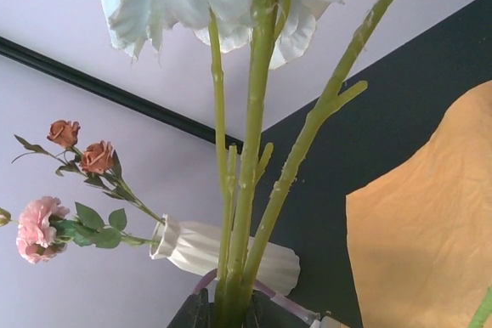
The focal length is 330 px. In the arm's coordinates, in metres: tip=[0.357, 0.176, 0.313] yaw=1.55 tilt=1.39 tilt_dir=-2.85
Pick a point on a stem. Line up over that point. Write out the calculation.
Stem: pixel (483, 312)
Spot straight below the gripper: right of the image
Error right in the image: about -0.055 m
Error up in the image: about 0.086 m
Image right, in the arm's axes = (cos(yaw), sin(yaw)) = (cos(1.55), sin(1.55)) = (0.021, 1.000)
Image up, in the arm's axes = (-sin(yaw), cos(yaw)) = (-1.000, 0.021)
Move = error right * image right + error up * image up = -0.055 * (0.021, 1.000) + 0.086 * (-1.000, 0.021) = (-0.087, -0.053) m
New position = tip + move = (0.357, 0.176) + (-0.087, -0.053) = (0.270, 0.123) m
Distance to move = sqrt((-0.087)^2 + (-0.053)^2) = 0.102 m
Lined up before moving (within 0.02 m)? 0.102 >= 0.02, so no
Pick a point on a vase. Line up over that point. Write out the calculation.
Vase: pixel (189, 243)
Spot straight below the gripper: right of the image
Error right in the image: about -0.291 m
Error up in the image: about 0.239 m
Image right, in the arm's axes = (cos(yaw), sin(yaw)) = (cos(1.55), sin(1.55)) = (0.021, 1.000)
Image up, in the arm's axes = (-sin(yaw), cos(yaw)) = (-1.000, 0.021)
Move = error right * image right + error up * image up = -0.291 * (0.021, 1.000) + 0.239 * (-1.000, 0.021) = (-0.245, -0.286) m
New position = tip + move = (0.357, 0.176) + (-0.245, -0.286) = (0.112, -0.110) m
Distance to move = sqrt((-0.245)^2 + (-0.286)^2) = 0.377 m
Lined up before moving (within 0.02 m)? 0.377 >= 0.02, so no
